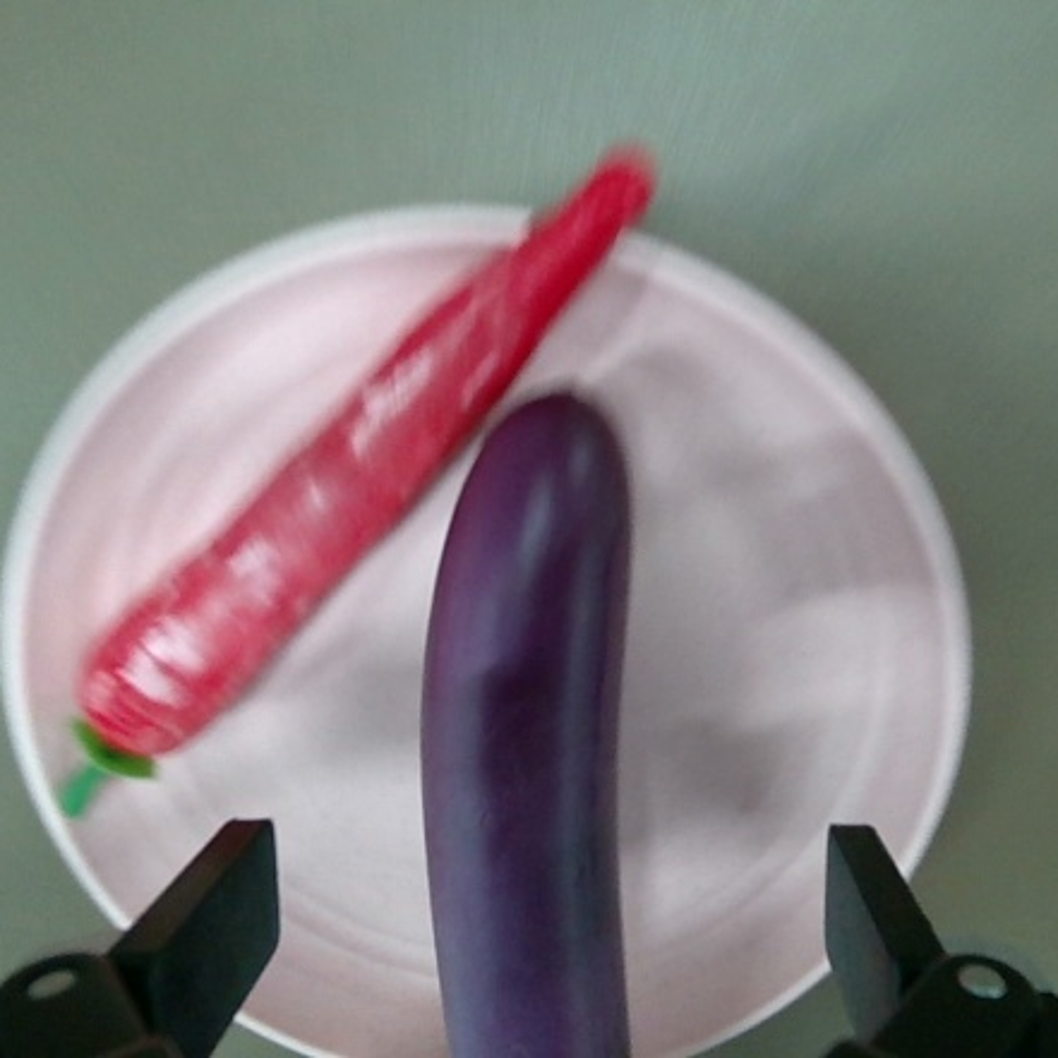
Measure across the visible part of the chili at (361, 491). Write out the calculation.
Physical size ≈ 2.4 cm
Edge pixels: (307, 436), (395, 525)
Size in the image = √((395 - 307)² + (525 - 436)²) = 125 px
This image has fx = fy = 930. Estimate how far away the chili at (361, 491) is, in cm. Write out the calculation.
Depth = focal length · physical size / size in the image = 930 · 2.4 / 125 = 17.9 cm
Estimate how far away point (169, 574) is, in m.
0.190
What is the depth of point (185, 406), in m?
0.188
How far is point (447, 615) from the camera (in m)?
0.173
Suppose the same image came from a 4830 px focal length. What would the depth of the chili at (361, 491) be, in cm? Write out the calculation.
Depth = focal length · physical size / size in the image = 4830 · 2.4 / 125 = 92.7 cm
